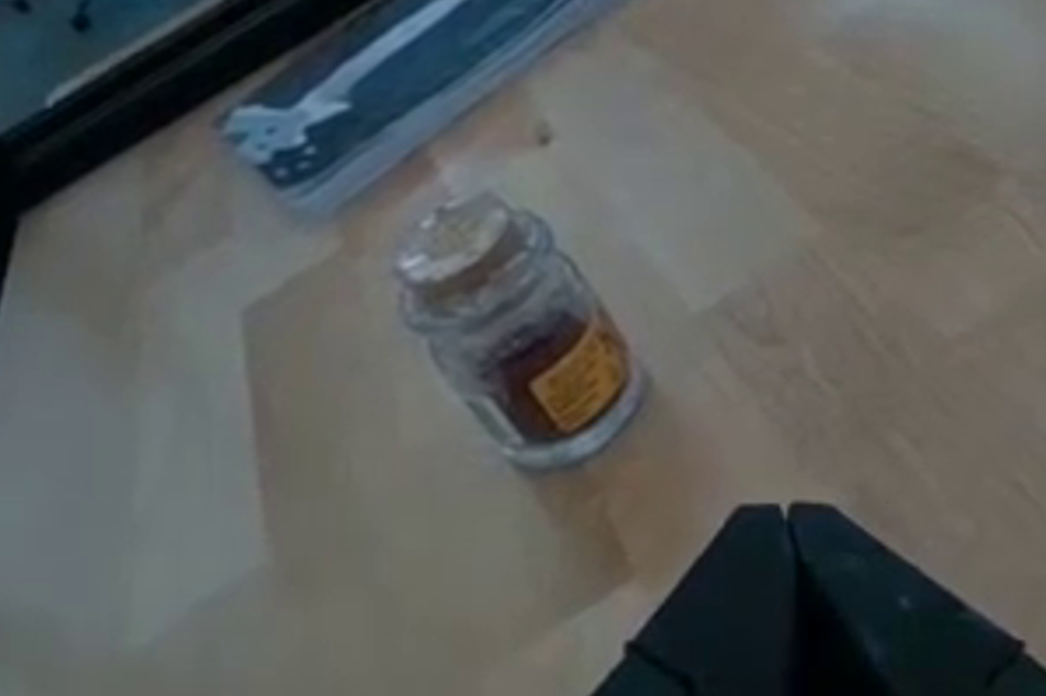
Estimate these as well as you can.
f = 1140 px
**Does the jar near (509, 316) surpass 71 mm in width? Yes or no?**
no

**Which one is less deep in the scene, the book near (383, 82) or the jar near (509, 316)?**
the jar

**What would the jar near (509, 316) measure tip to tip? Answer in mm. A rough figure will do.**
about 67 mm

